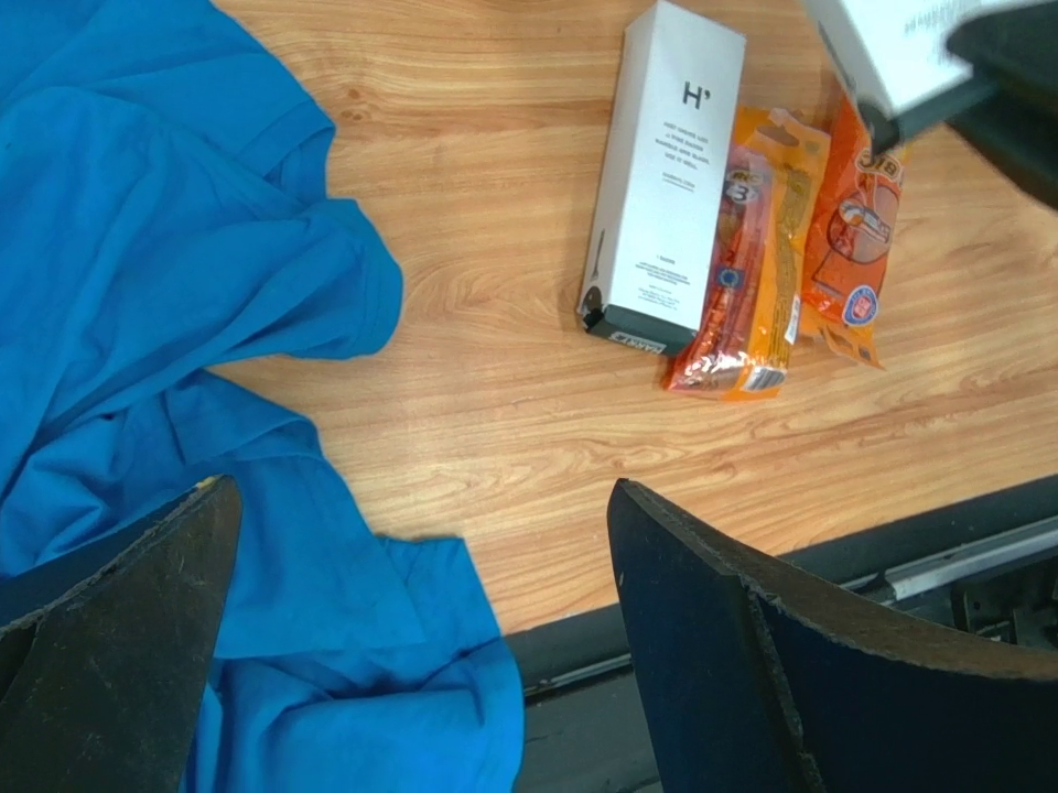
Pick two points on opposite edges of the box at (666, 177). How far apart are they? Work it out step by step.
True size ≈ 6.2 cm
Edges: (603, 166), (722, 187)
Size in the image = sqrt((722 - 603)^2 + (187 - 166)^2) = 121 px
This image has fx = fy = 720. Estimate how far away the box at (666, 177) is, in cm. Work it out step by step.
Depth = focal length * true size / size in the image = 720 * 6.2 / 121 = 36.9 cm
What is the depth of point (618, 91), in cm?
38.5
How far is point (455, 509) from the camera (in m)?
0.359
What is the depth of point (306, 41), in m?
0.340
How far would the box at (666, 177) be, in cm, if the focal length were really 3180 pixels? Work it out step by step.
Depth = focal length * true size / size in the image = 3180 * 6.2 / 121 = 162.9 cm
